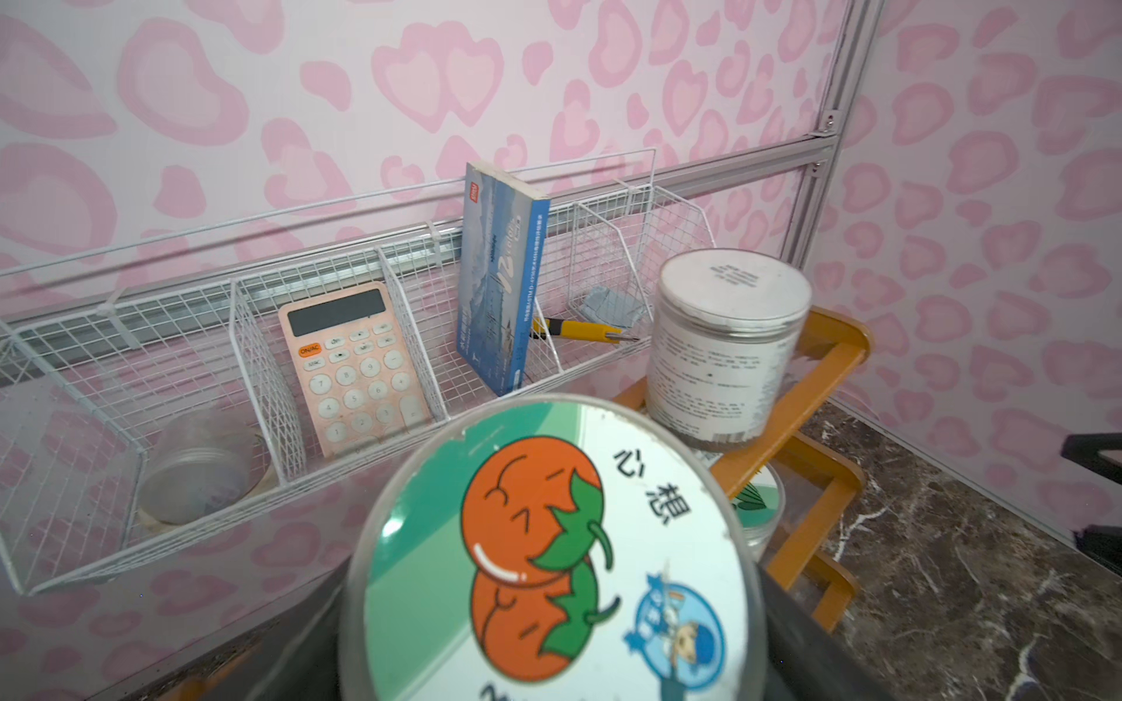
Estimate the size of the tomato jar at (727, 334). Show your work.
Actual span ~ 12.4 cm
Edge pixels: (708, 449), (741, 250)
Span in pixels = sqrt((741 - 708)**2 + (449 - 250)**2) = 202 px
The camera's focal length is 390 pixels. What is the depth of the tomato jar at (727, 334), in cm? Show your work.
Distance = focal length * actual span / span in pixels = 390 * 12.4 / 202 = 23.9 cm
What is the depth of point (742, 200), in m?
0.613
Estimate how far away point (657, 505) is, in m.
0.087
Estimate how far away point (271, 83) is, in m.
0.294
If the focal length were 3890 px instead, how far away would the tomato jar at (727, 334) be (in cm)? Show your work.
Distance = focal length * actual span / span in pixels = 3890 * 12.4 / 202 = 238.8 cm
